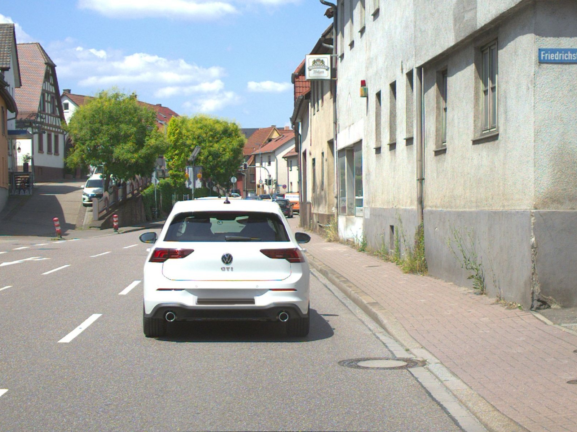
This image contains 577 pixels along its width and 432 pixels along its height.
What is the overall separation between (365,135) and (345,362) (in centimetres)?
1987

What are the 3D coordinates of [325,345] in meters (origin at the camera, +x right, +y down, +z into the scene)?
(0.37, 1.31, 12.53)

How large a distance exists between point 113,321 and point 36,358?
330 cm

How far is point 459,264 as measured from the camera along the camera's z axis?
17.7 m

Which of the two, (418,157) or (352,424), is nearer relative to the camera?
(352,424)

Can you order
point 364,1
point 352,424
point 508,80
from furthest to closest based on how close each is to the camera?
1. point 364,1
2. point 508,80
3. point 352,424

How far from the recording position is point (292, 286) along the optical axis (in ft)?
40.0

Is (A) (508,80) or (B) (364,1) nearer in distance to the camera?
(A) (508,80)

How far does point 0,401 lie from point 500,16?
8189mm

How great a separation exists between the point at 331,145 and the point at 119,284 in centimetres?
2185

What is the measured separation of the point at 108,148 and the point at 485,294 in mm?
51964

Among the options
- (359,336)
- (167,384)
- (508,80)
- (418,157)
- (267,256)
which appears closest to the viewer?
(167,384)

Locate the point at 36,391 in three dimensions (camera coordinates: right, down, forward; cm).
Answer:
(-192, 133, 939)

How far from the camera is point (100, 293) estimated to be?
18.8 metres

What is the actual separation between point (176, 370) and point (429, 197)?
10.2 metres

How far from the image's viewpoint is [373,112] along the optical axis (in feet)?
95.3

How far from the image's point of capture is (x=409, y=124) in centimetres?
2341

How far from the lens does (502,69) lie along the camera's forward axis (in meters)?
15.8

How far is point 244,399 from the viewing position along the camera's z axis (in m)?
9.19

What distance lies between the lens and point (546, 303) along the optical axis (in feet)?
43.3

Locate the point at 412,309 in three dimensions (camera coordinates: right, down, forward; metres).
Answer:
(1.51, 1.13, 15.08)

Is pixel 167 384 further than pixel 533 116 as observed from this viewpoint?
No

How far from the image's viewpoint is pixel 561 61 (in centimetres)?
1328
